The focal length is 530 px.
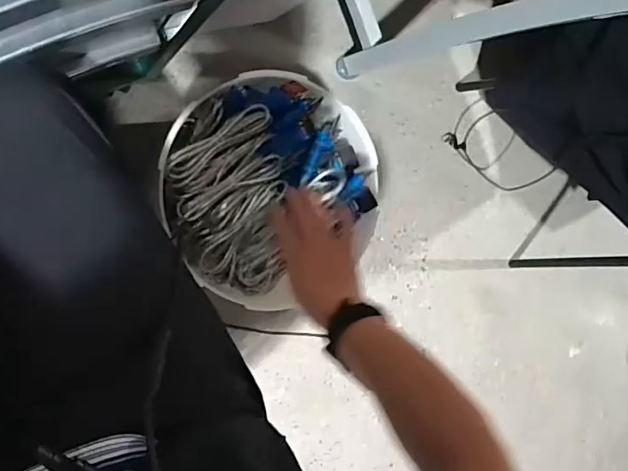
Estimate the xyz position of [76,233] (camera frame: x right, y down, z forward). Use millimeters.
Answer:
(-170, -6, 356)

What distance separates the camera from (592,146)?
0.93 m

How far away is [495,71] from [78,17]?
1.00 metres

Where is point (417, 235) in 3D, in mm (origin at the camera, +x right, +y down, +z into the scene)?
(232, -4, 1168)

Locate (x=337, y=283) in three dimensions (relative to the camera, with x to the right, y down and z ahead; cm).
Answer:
(2.5, 5.1, 56.0)

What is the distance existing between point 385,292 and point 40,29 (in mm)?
912

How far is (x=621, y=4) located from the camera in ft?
1.57

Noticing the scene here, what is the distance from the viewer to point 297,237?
1.862 ft

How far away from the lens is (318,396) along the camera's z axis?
108.7 centimetres

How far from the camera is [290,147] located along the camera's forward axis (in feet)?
2.08

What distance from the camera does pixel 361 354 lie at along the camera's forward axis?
49.0cm

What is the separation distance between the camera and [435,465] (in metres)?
0.38

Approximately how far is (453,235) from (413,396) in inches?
33.60

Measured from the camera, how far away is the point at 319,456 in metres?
1.11

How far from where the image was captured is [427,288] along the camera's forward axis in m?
1.18
